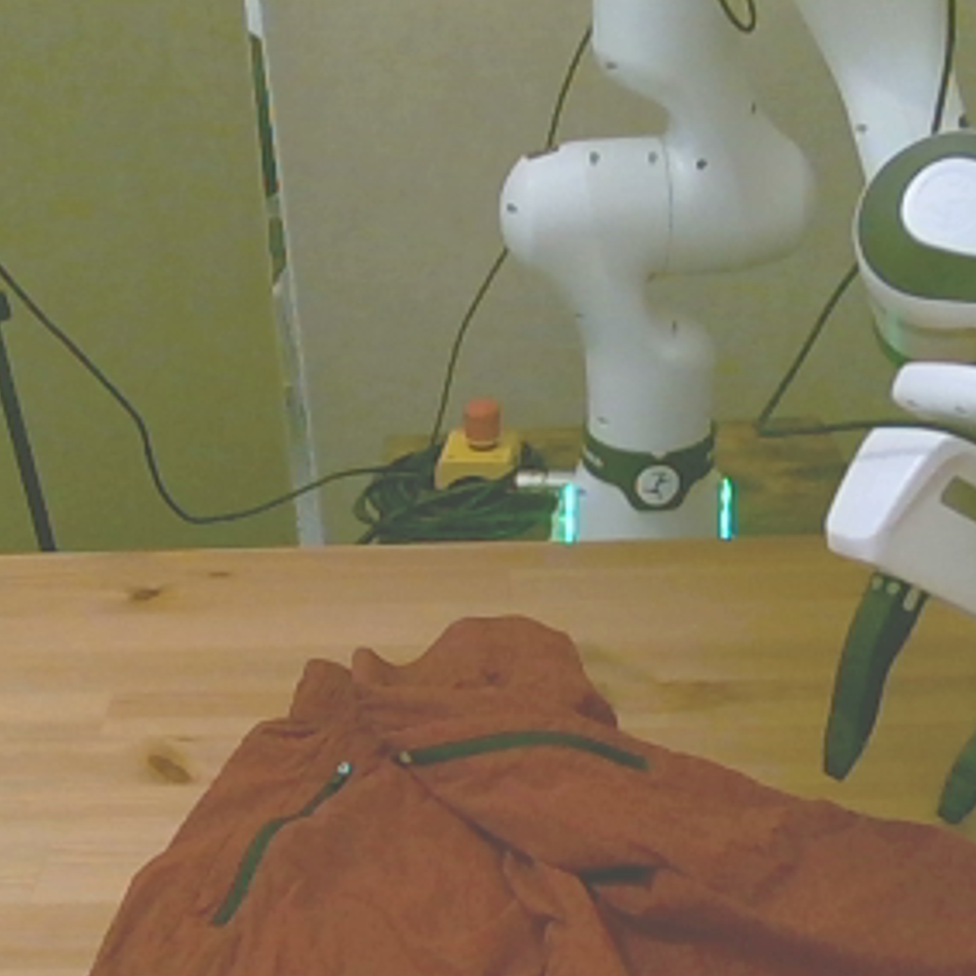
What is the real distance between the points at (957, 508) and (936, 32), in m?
0.314
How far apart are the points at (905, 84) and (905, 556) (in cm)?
32.0
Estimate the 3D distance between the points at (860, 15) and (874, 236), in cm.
17.8
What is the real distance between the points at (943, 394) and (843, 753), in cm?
17.5
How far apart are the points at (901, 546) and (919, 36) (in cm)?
33.4
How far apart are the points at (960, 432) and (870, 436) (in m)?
0.043
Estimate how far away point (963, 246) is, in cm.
63.8
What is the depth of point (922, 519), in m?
0.624
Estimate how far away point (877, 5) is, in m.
0.750
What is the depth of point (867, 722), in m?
0.651
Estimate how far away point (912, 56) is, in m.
0.767
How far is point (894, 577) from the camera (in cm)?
63.9
